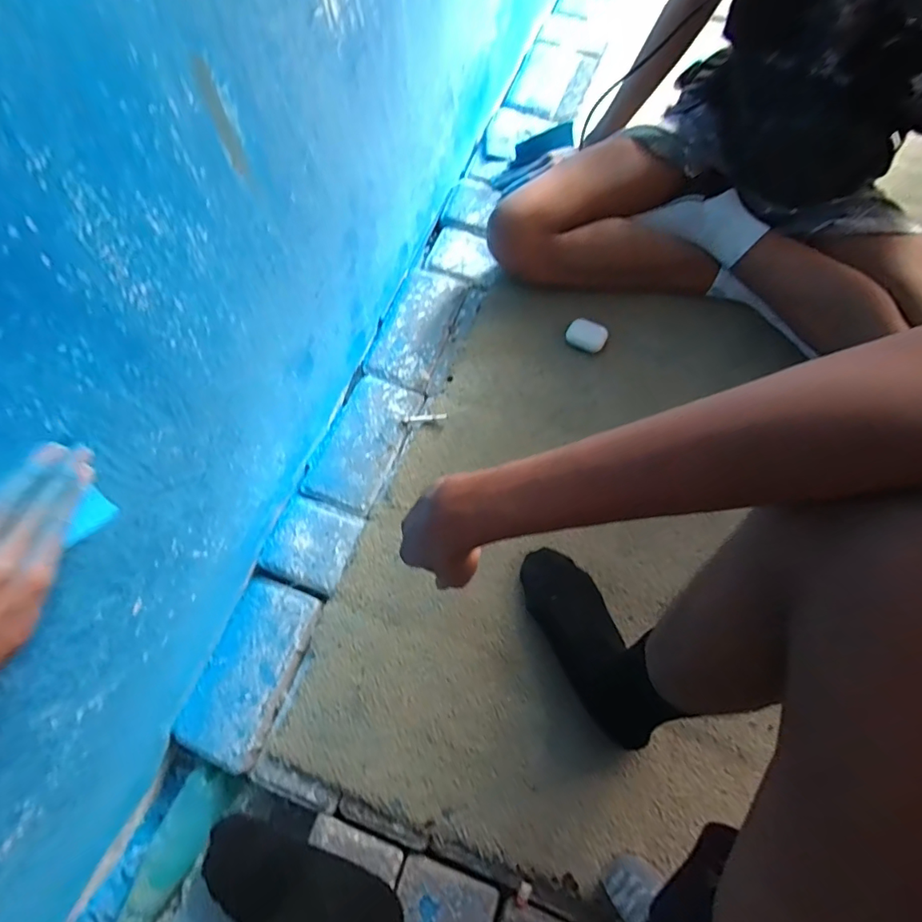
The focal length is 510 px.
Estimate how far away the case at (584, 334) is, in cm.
78.8
